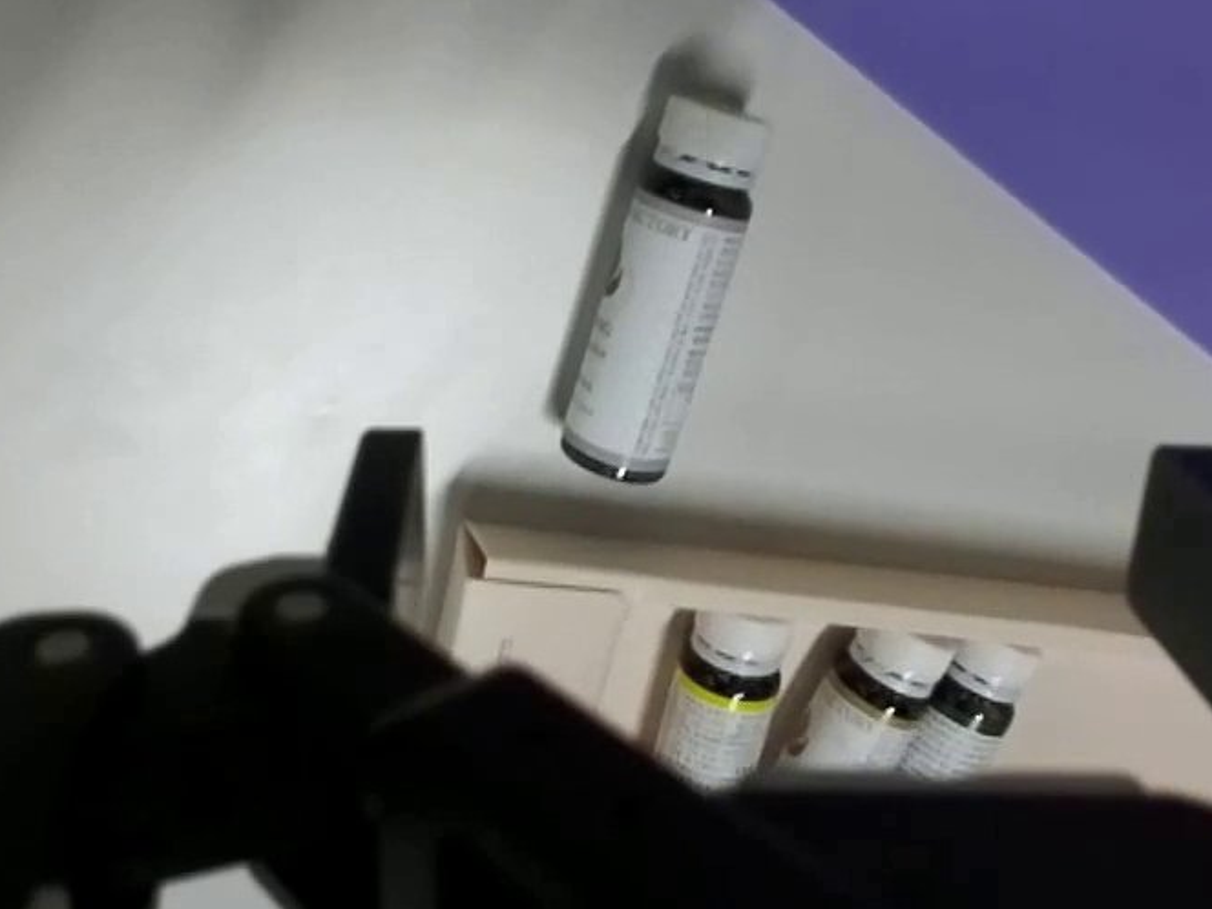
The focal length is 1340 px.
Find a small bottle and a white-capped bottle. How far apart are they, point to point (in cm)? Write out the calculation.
Small bottle: pixel (689, 212), depth ≈ 26.1 cm
White-capped bottle: pixel (867, 705), depth ≈ 31.1 cm
Gap across the image ≈ 11.9 cm
Depth gap = 31.1 - 26.1 = 5.0 cm
Straight-line distance = sqrt(gap across the image^2 + depth gap^2) = sqrt(11.9^2 + 5.0^2) = 12.9 cm
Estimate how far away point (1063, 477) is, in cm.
32.9
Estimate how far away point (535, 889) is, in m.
0.08
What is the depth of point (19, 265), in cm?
25.6
